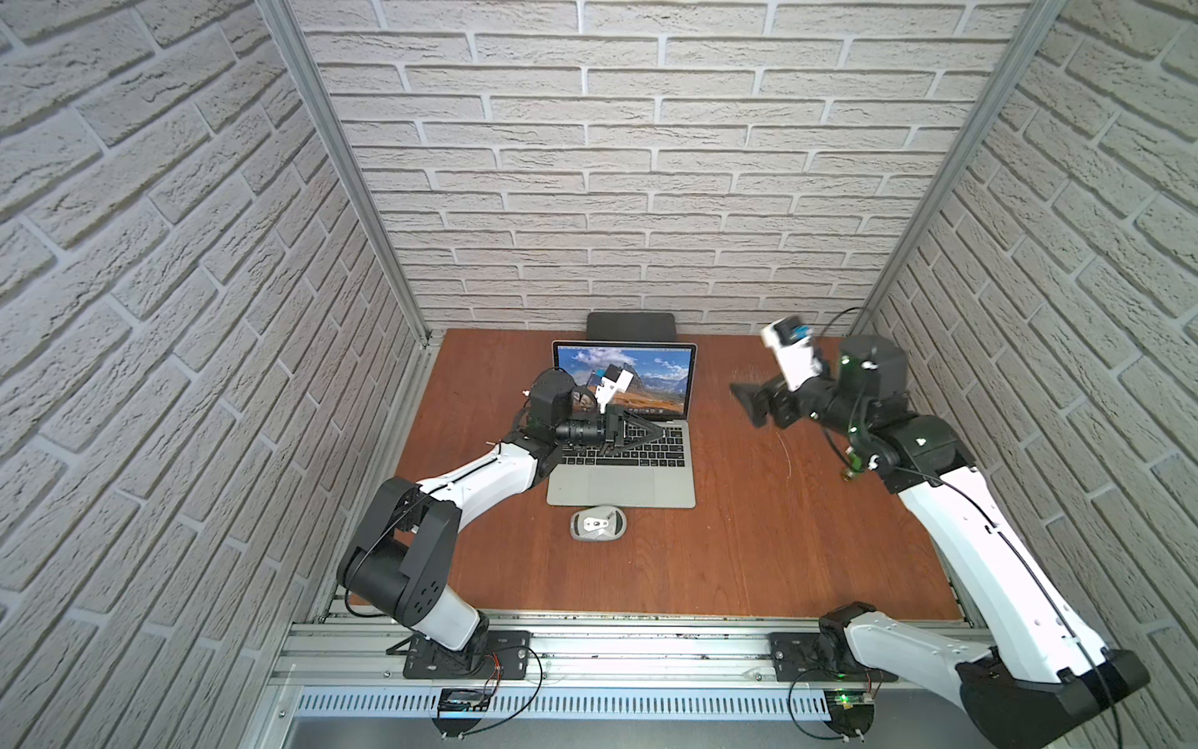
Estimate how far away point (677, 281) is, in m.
1.14
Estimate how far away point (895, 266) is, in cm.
105.7
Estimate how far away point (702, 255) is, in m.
1.08
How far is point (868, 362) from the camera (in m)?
0.49
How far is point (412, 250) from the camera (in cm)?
106.7
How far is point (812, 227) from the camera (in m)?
1.02
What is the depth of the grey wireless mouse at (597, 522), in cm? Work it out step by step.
Real size ≈ 11.2 cm
Opposite edges: (568, 522), (626, 522)
Apparent size = 626 − 568 = 58 px
Focal length ≈ 450 px
Depth = focal length × real size ÷ apparent size = 450 × 11.2 ÷ 58 = 86.9 cm
